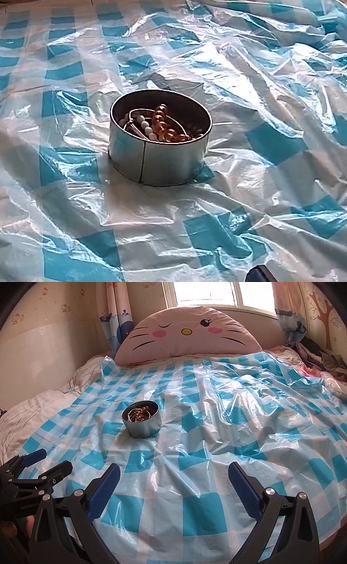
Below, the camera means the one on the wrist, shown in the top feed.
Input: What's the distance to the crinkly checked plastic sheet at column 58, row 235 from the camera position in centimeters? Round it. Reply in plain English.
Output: 23 centimeters.
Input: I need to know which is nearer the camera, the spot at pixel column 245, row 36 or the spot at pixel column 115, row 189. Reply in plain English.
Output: The spot at pixel column 115, row 189, I think.
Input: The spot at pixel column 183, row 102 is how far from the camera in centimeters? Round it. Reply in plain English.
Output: It's 36 centimeters away.
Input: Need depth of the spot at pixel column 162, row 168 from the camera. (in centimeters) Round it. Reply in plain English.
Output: 30 centimeters or so.
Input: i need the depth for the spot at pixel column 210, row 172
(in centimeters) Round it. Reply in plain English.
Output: The spot at pixel column 210, row 172 sits about 32 centimeters away.
